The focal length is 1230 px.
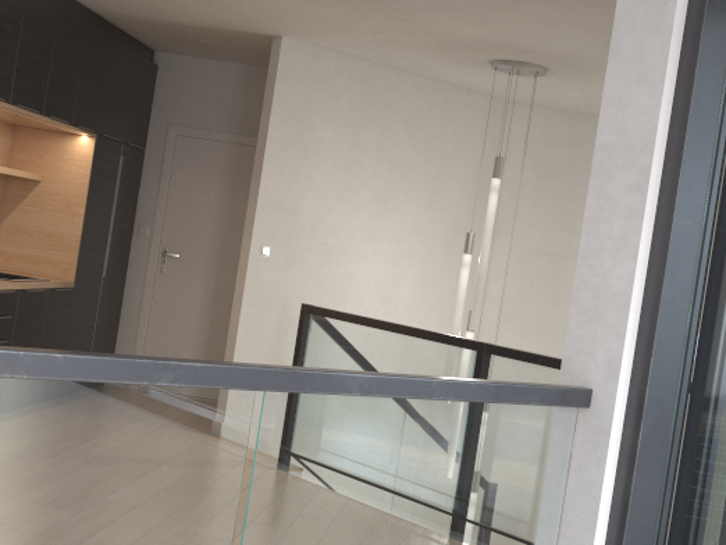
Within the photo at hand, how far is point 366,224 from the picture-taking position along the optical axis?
348 inches

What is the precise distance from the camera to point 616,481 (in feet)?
10.3

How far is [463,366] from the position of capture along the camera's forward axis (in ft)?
20.7

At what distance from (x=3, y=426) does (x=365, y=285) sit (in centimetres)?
670

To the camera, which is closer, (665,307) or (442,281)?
(665,307)

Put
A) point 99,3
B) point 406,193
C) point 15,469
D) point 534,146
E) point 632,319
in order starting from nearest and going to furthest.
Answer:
point 15,469 < point 632,319 < point 99,3 < point 406,193 < point 534,146

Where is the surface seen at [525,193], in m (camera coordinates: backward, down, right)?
(-9.64, -0.62, 1.27)

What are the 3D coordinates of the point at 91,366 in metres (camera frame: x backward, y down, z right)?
(-2.29, 0.17, -0.50)

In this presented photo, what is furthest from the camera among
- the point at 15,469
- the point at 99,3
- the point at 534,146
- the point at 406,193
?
the point at 534,146

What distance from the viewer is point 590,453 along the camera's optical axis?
3.17m

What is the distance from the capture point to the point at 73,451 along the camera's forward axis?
2.31 metres

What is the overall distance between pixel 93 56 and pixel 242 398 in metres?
6.36

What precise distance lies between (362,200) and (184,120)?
76.9 inches

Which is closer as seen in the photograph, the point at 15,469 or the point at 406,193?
the point at 15,469

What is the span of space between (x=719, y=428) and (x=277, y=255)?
5.54 metres

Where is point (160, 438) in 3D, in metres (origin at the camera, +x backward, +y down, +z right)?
(-2.42, 0.32, -0.39)

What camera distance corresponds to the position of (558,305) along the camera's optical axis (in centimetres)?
961

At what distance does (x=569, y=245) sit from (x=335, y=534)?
7.12 m

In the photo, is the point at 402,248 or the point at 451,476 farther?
the point at 402,248

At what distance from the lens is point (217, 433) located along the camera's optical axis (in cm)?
250

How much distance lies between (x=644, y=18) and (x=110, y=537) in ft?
6.11

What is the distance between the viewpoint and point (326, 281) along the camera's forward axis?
28.4 feet

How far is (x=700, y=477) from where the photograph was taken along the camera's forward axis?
3.10 m
